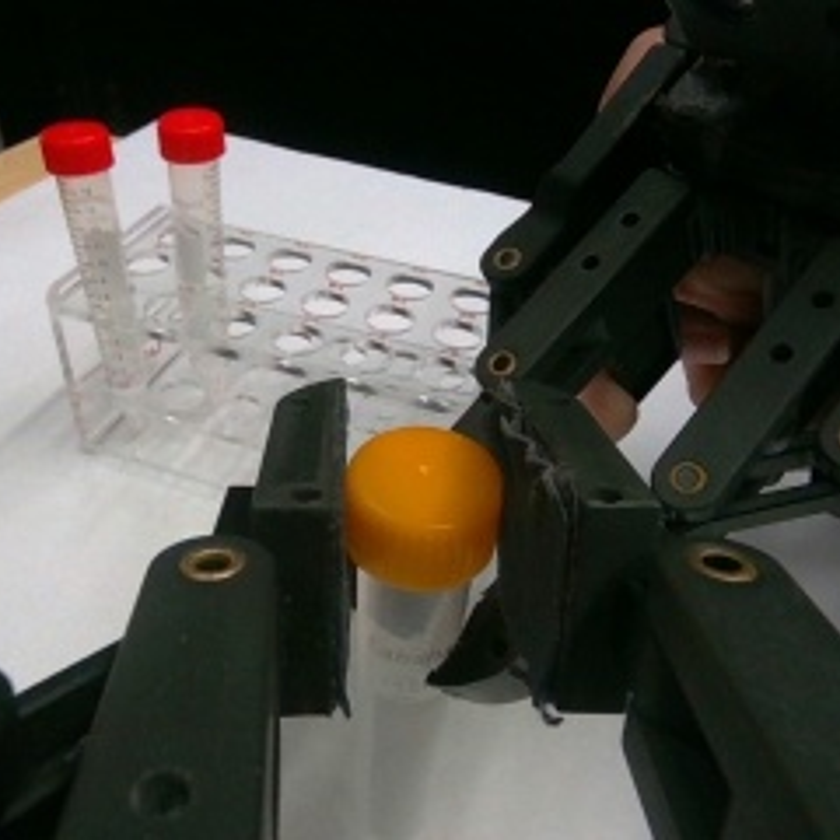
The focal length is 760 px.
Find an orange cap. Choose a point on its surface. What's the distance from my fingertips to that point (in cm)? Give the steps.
Where the fingertips would meet: at (414, 471), depth ≈ 11.4 cm
Orange cap: at (425, 481), depth ≈ 9.1 cm
Forward = object depth - fingertip depth = 9.1 - 11.4 = -2.3 cm
Right of the fingertips ≈ -0.1 cm
Down from the fingertips ≈ 0.0 cm
Total distance = √(forward² + right² + down²) = √((-2.3)² + (-0.1)² + 0.0²) = 2.3 cm
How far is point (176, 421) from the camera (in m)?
0.299
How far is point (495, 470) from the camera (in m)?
0.095
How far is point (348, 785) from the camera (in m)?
0.210
